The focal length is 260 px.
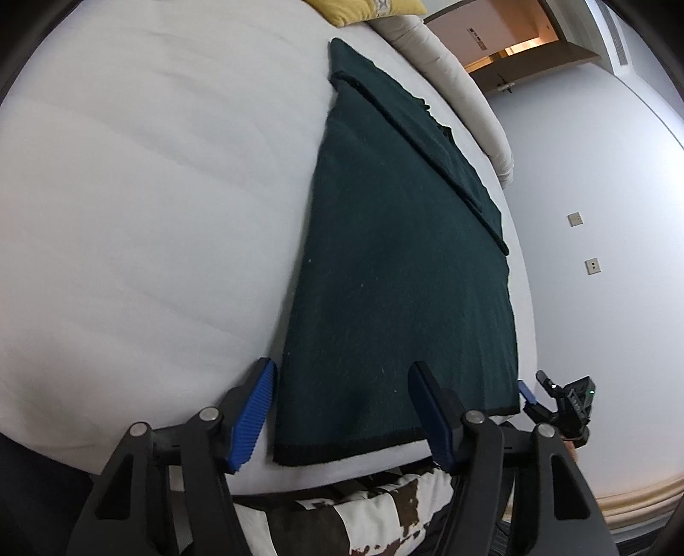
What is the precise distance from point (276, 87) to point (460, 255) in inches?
10.06

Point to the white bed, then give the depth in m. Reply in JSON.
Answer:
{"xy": [149, 214], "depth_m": 0.084}

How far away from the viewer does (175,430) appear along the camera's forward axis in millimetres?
65

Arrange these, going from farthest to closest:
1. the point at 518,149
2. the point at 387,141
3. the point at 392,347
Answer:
the point at 518,149
the point at 387,141
the point at 392,347

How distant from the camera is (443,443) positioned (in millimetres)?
68

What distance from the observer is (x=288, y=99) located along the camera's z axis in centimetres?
15.7

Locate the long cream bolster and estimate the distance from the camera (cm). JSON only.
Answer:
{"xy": [461, 85], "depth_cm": 59.7}

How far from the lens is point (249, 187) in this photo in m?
0.121

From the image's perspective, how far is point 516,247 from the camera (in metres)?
0.666

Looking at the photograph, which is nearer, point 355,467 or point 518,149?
point 355,467

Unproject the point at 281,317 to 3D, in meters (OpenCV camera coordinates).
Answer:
(-0.028, 0.011, 0.119)

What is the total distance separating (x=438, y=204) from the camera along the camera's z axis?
0.893 ft

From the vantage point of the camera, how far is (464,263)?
279 millimetres

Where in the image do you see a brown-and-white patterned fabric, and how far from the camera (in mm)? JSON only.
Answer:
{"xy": [384, 513], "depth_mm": 215}

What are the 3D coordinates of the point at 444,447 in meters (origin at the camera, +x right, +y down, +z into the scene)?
(0.032, 0.047, 0.066)

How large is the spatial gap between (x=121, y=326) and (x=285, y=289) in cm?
7.8

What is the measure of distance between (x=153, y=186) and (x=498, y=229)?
597 mm

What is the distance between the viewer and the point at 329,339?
0.131 m

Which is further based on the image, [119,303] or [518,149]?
[518,149]

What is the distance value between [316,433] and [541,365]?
1.468m
